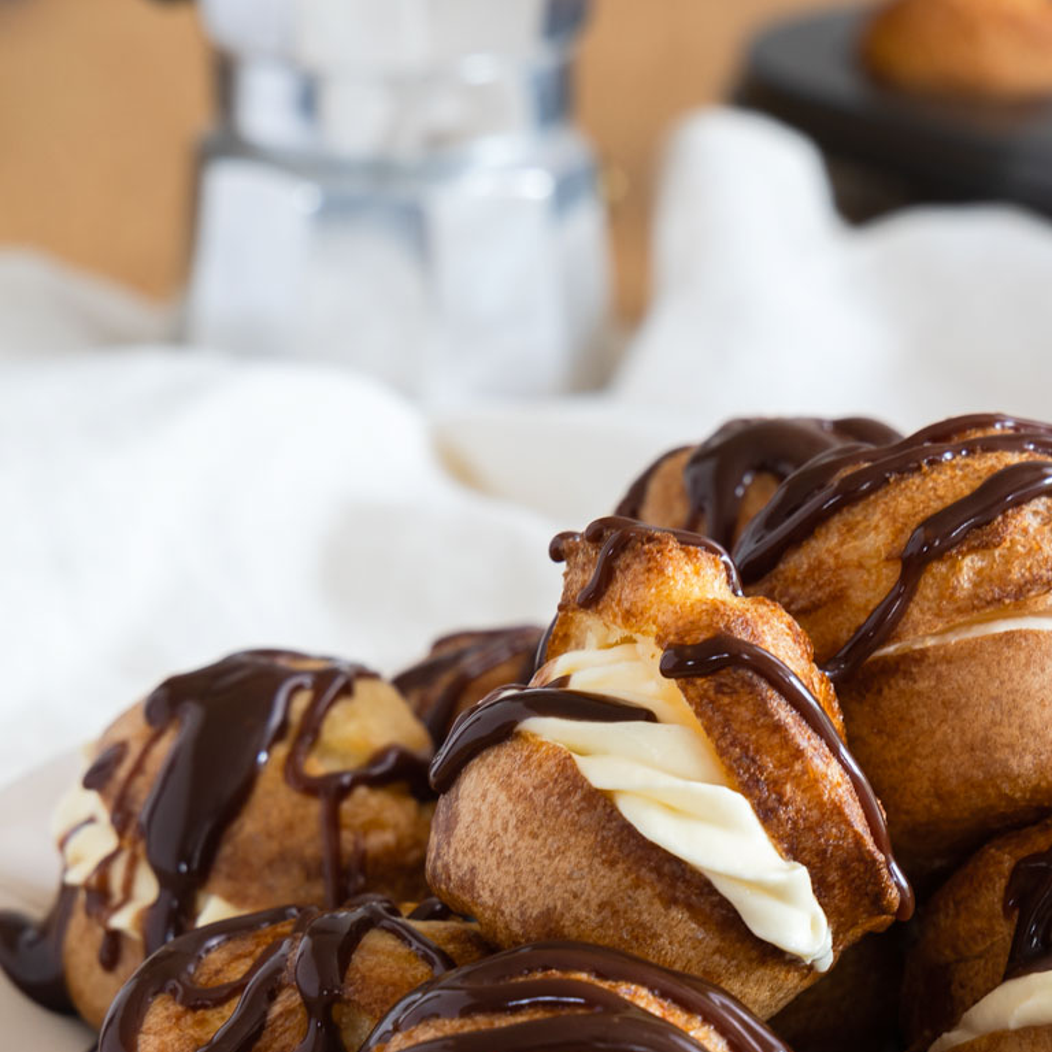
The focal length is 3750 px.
Q: Estimate the real-world distance between the spot at pixel <1051, 977> and the piped cream swirl at <685, 793>. A rough figure will do. Say it as you would aloud.
A: Five centimetres.
Q: Can you tell how far the piped cream swirl at <685, 793> is from the camera? A rough figure will do. Say it as you would aloud.
A: Forty centimetres.
Q: For this image, is the spot at pixel <711, 660> less than 20 centimetres away from the camera? Return a boolean.
A: False
